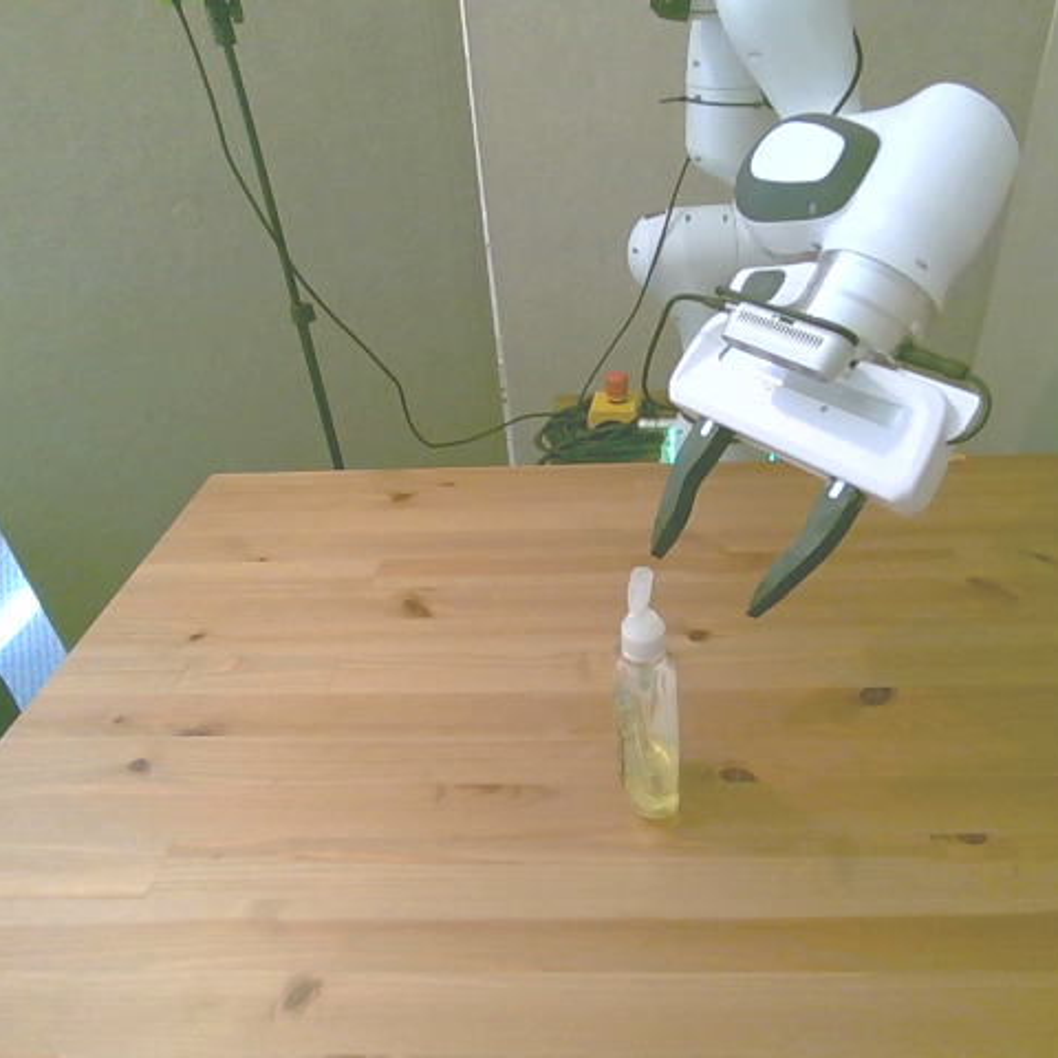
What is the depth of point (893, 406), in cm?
52.4
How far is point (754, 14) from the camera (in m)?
0.682
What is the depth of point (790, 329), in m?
0.576
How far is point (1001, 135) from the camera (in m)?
0.526
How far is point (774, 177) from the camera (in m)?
0.576
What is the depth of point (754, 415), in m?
0.574
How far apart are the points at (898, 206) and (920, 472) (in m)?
0.167
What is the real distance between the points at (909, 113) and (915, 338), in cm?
14.2
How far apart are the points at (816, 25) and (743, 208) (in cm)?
20.4
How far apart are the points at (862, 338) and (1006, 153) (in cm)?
14.4
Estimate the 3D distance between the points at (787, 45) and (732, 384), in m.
0.313
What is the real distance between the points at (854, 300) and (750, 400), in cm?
9.1
